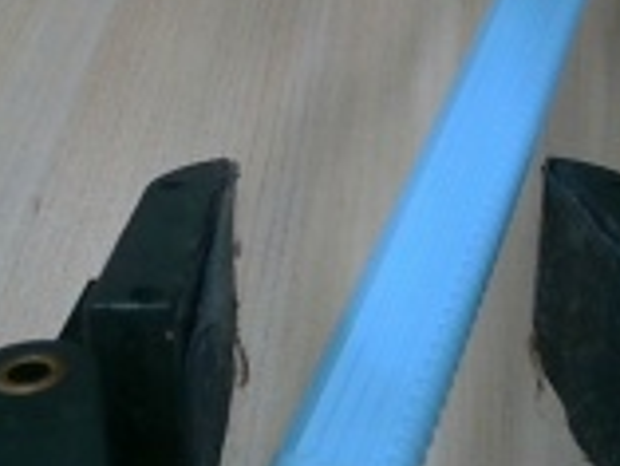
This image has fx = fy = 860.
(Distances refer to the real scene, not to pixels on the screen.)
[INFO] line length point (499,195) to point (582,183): 0.9 centimeters
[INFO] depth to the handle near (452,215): 9.4 centimeters
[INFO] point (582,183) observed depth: 9.5 centimeters
